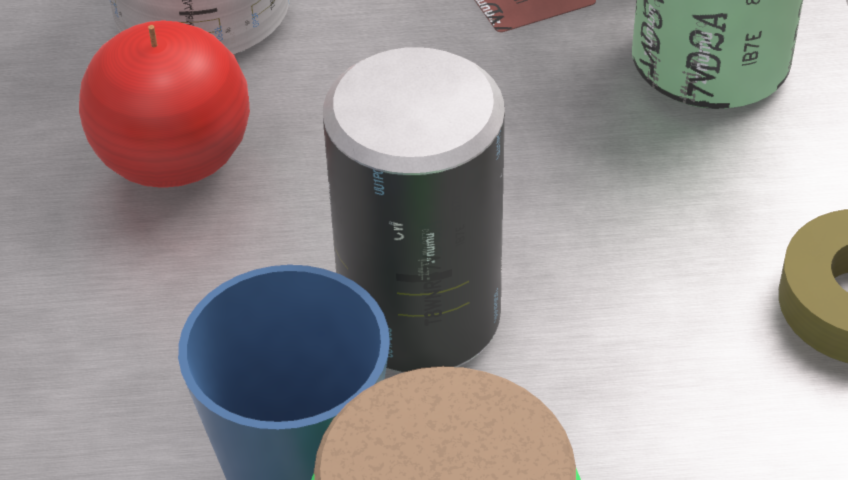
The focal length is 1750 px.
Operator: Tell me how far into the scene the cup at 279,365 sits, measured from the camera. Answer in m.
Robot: 0.655 metres
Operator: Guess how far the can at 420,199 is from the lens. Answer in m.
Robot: 0.622 metres
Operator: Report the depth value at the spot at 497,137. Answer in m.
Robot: 0.626 metres
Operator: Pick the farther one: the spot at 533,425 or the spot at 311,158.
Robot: the spot at 311,158
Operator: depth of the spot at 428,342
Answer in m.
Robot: 0.681 metres
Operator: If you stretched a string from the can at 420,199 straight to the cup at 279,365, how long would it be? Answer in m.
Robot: 0.087 metres
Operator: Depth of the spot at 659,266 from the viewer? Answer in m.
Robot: 0.738 metres
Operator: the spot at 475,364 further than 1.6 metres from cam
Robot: no
